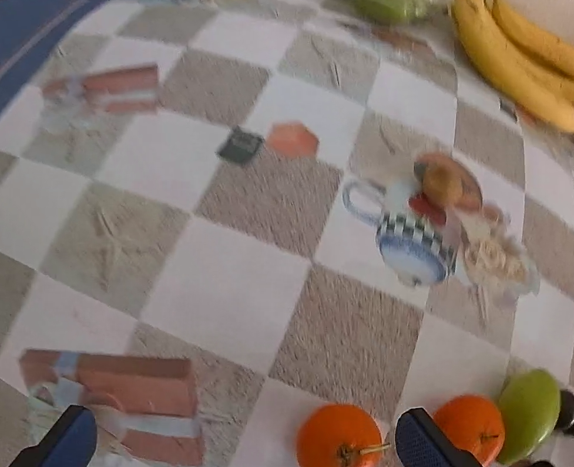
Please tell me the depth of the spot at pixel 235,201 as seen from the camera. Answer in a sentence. Relative to the camera, the spot at pixel 235,201 sits at a depth of 19 centimeters.
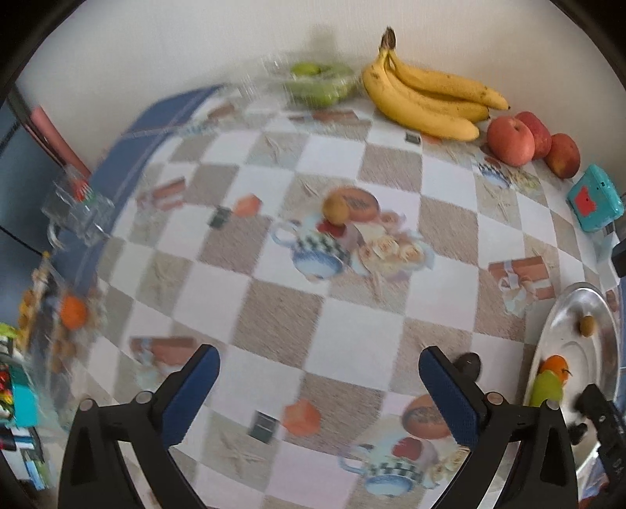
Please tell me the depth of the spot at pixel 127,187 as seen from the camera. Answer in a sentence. Relative to the camera, the spot at pixel 127,187 sits at a depth of 28 centimeters.
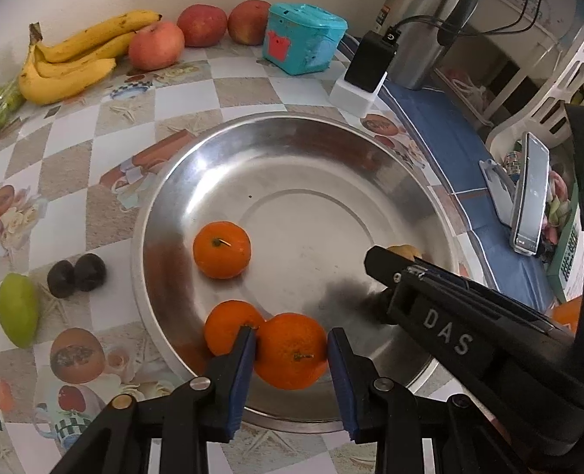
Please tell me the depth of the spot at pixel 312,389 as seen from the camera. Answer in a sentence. Relative to the camera, the spot at pixel 312,389 sits at a depth of 15 centimeters.
